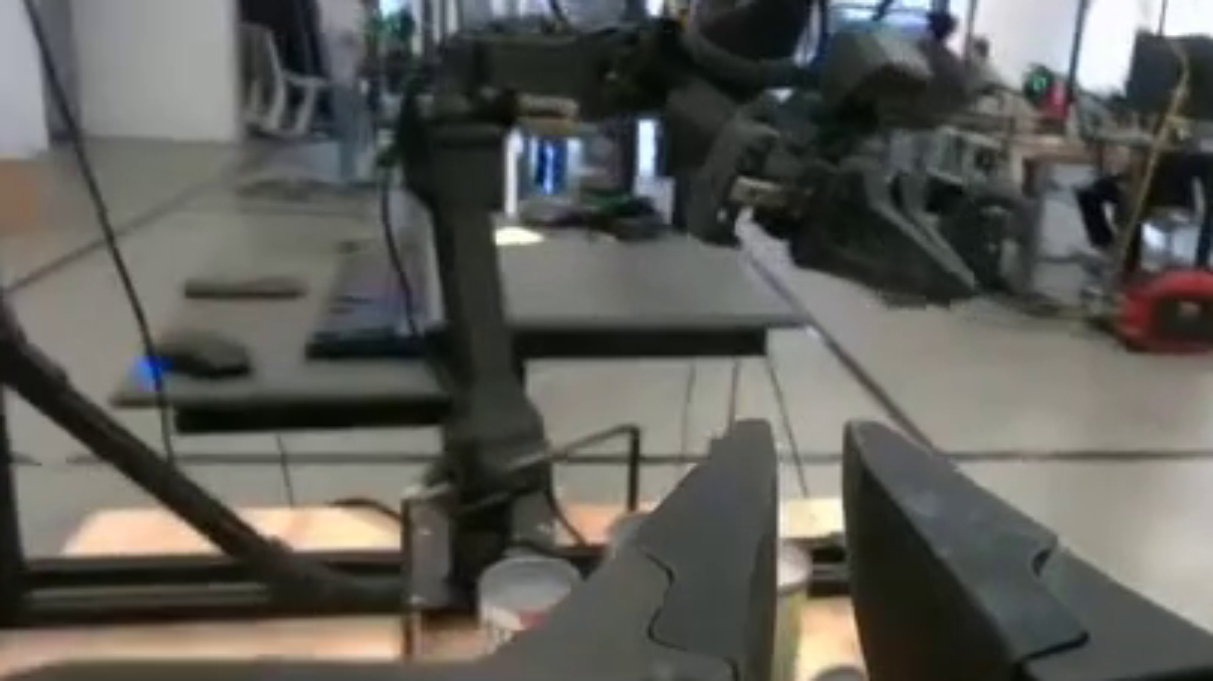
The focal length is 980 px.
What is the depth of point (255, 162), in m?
5.842
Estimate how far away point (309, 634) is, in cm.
75.9
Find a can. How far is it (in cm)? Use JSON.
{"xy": [527, 583], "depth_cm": 63.0}
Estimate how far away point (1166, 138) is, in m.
4.591
